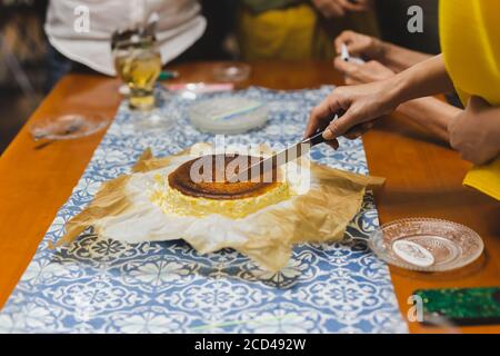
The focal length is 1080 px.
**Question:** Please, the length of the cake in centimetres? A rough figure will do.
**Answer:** My estimate is 19 cm.

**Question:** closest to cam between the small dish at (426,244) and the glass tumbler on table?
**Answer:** Going with the small dish.

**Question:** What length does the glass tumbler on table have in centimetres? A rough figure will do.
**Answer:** That's around 14 cm.

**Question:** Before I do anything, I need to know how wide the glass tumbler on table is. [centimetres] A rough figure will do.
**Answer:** It's about 8 cm across.

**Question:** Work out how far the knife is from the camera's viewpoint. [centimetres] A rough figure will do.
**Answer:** About 163 cm from the camera.

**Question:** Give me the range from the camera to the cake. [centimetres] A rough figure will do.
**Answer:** Approximately 156 cm.

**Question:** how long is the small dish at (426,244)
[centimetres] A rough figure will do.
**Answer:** Somewhere around 16 cm.

